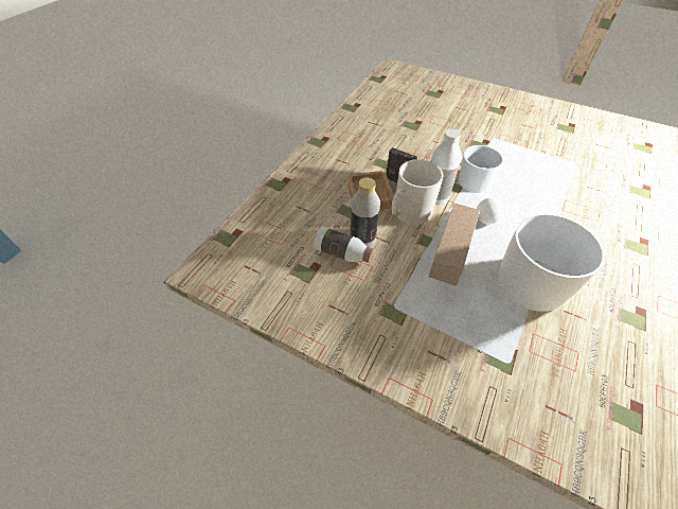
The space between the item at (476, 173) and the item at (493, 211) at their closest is 6 cm.
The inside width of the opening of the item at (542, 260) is 13 cm.
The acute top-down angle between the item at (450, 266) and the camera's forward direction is 23 deg.
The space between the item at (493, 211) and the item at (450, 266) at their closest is 1 cm.
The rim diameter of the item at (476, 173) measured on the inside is 8 cm.
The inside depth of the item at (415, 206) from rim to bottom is 10 cm.
